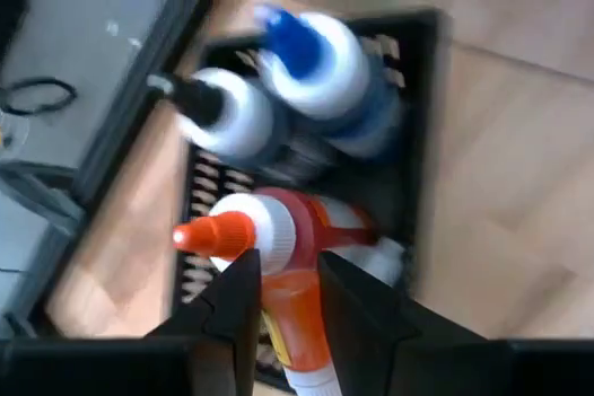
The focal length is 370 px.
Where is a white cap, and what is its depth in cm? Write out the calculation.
Position in the image: (270, 216)
Edges: (232, 194), (290, 258)
Span in the image = √((290 - 232)² + (258 - 194)²) = 86 px
Real span ≈ 2.6 cm
Depth = focal length × real span / span in the image = 370 × 2.6 / 86 = 11.2 cm
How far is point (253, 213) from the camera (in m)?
0.11
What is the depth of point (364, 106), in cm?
12.2
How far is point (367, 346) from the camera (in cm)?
6.9
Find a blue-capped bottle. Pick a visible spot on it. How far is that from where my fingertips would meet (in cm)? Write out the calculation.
Where the fingertips would meet: at (291, 270), depth ≈ 11.0 cm
Blue-capped bottle: at (323, 75), depth ≈ 10.5 cm
Ahead = object depth - fingertip depth = 10.5 - 11.0 = -0.5 cm
Right of the fingertips ≈ 0.9 cm
Down from the fingertips ≈ -5.7 cm
Straight-line distance = √(ahead² + right² + down²) = √((-0.5)² + 0.9² + (-5.7)²) = 5.8 cm
